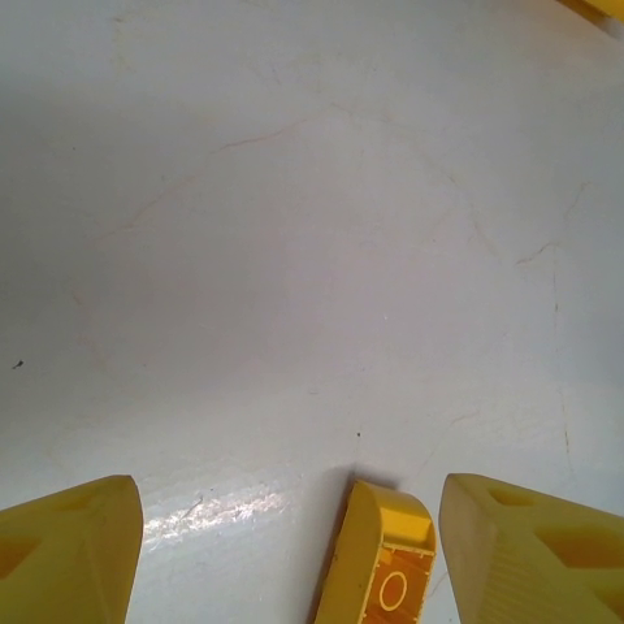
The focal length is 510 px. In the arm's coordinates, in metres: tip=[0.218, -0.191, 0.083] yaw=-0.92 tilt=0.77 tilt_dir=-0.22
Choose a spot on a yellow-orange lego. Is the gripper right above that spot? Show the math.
Yellow-orange lego: at (385, 560)
Spot straight below the gripper: (149, 436)
Offset right in the image ≈ 0.076 m
Offset up in the image ≈ -0.050 m
Image right, in the arm's axes = (cos(yaw), sin(yaw)) = (cos(-0.92), sin(-0.92)) = (0.606, -0.796)
Image up, in the arm's axes = (-sin(yaw), cos(yaw)) = (0.796, 0.606)
Move = offset right × image right + offset up × image up = 0.076 × (0.606, -0.796) + (-0.050) × (0.796, 0.606) = (0.006, -0.091) m
New position = tip + move = (0.218, -0.191) + (0.006, -0.091) = (0.224, -0.282) m
Distance to move = √(0.006² + (-0.091)²) = 0.091 m
Lined up (within 0.02 m)? 0.091 ≥ 0.02, so no
